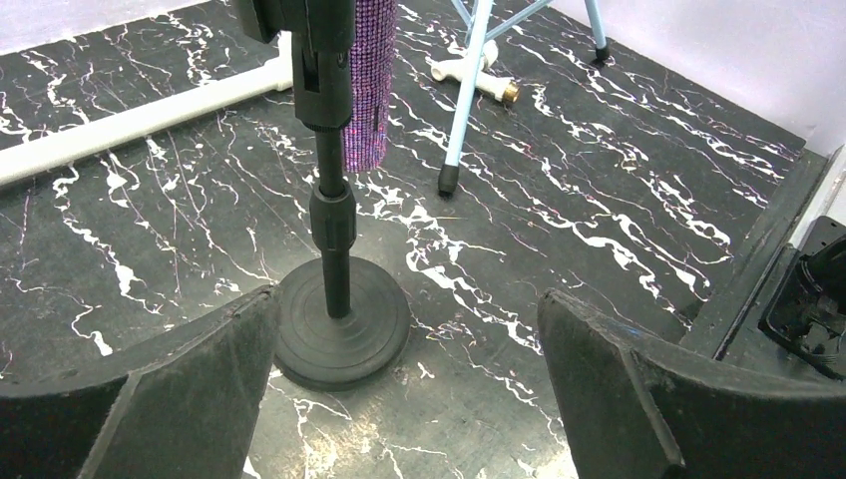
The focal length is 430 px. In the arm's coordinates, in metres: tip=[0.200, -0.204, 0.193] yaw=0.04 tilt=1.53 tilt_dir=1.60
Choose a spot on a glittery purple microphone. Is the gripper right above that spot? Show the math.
Glittery purple microphone: pixel (371, 55)
Spot straight below the gripper: (378, 430)
Offset right in the picture ≈ -0.021 m
Offset up in the picture ≈ 0.116 m
Picture right, in the arm's axes = (cos(yaw), sin(yaw)) = (cos(0.04), sin(0.04)) = (0.999, 0.040)
Picture up, in the arm's axes = (-sin(yaw), cos(yaw)) = (-0.040, 0.999)
Move = offset right × picture right + offset up × picture up = -0.021 × (0.999, 0.040) + 0.116 × (-0.040, 0.999) = (-0.026, 0.115) m
Goal = tip + move = (0.200, -0.204) + (-0.026, 0.115) = (0.174, -0.089) m
Length of the move = √((-0.026)² + 0.115²) = 0.118 m
Lined up (within 0.02 m)? 0.118 ≥ 0.02, so no
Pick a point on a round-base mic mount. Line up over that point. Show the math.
Round-base mic mount: pixel (336, 353)
Spot straight below the gripper: (378, 430)
Offset right in the picture ≈ -0.033 m
Offset up in the picture ≈ 0.049 m
Picture right, in the arm's axes = (cos(yaw), sin(yaw)) = (cos(0.04), sin(0.04)) = (0.999, 0.040)
Picture up, in the arm's axes = (-sin(yaw), cos(yaw)) = (-0.040, 0.999)
Move = offset right × picture right + offset up × picture up = -0.033 × (0.999, 0.040) + 0.049 × (-0.040, 0.999) = (-0.035, 0.048) m
Goal = tip + move = (0.200, -0.204) + (-0.035, 0.048) = (0.165, -0.156) m
Length of the move = √((-0.035)² + 0.048²) = 0.059 m
Already lined up (within 0.02 m)? 0.059 ≥ 0.02, so no
